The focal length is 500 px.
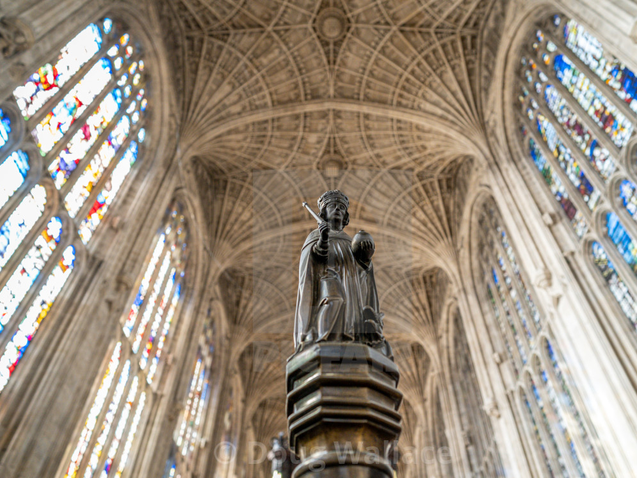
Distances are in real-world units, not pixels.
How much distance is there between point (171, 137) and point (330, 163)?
18.8ft

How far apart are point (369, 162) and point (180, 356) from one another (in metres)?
8.72

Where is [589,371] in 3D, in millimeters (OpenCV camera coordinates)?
(4645, 2272, 8431)

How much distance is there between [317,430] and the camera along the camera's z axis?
3.10m

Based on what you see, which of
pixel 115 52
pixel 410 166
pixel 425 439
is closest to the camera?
pixel 115 52

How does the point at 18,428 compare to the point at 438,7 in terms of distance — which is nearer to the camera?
the point at 18,428

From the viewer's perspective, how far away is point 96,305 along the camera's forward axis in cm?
940

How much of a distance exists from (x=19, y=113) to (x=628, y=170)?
9.76 metres

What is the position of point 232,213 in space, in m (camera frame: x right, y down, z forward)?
(-3.06, -0.90, 17.88)

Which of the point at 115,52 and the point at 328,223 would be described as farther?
the point at 115,52

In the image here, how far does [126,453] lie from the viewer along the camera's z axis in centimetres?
1112

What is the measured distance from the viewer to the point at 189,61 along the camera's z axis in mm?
14646

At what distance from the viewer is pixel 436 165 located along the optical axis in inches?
661

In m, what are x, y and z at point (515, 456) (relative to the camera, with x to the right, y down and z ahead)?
(4.64, 5.11, 11.64)

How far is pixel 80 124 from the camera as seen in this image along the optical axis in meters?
9.54

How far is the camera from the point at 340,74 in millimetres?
15517

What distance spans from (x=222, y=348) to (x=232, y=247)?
14.4 feet

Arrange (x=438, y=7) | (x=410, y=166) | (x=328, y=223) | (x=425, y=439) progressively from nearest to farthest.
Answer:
(x=328, y=223) → (x=438, y=7) → (x=410, y=166) → (x=425, y=439)

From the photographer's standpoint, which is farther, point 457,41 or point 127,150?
point 457,41

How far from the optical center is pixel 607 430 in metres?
7.90

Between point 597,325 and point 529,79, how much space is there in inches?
250

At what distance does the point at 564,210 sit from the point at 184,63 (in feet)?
35.6

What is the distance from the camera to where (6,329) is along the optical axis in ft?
23.8
